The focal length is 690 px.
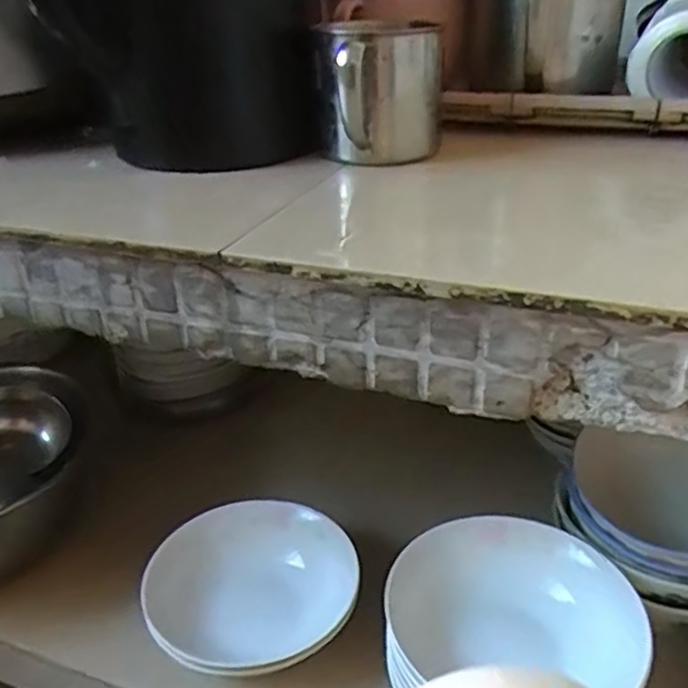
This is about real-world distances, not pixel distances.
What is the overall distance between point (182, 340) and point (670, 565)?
1.279 feet

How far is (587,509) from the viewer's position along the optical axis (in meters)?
0.551

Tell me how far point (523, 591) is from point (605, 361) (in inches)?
10.23

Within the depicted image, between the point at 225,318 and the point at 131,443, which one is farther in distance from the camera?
the point at 131,443

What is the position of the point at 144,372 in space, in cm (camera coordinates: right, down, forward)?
(-23.7, 3.4, 81.2)

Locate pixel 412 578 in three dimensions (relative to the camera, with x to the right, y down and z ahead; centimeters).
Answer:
(5.0, 17.2, 50.1)

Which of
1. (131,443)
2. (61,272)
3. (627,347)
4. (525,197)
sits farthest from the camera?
(131,443)

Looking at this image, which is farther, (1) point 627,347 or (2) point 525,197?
(2) point 525,197

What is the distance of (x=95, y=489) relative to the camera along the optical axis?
0.834 m

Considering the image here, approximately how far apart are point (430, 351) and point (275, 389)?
1.742 feet

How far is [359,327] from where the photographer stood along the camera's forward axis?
1.090 feet

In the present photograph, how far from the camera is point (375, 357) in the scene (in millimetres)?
336

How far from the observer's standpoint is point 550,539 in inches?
19.89

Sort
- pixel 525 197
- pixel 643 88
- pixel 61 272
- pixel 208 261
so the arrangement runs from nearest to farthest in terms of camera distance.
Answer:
pixel 208 261 < pixel 61 272 < pixel 643 88 < pixel 525 197

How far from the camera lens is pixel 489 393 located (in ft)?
1.053

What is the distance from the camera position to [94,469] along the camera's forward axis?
832mm

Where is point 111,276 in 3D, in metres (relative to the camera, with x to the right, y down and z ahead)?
(-0.129, -0.037, 0.379)

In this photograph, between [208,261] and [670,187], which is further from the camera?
[670,187]

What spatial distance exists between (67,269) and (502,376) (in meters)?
0.249

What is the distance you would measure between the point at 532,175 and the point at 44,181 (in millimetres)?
368

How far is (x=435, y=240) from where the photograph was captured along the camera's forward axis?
56.3 centimetres

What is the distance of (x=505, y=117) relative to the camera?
52.6 cm

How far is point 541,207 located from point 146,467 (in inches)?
21.98
